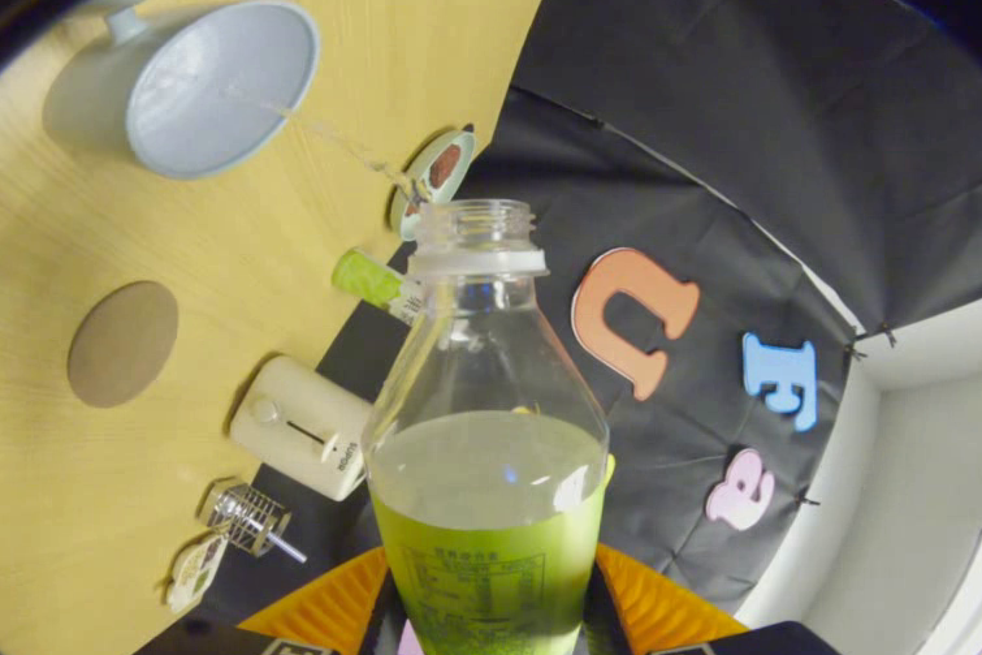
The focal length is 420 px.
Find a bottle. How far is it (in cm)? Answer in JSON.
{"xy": [485, 443], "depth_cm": 8.6}
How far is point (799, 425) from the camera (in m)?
1.005
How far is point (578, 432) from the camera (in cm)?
9.3
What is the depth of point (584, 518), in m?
0.094
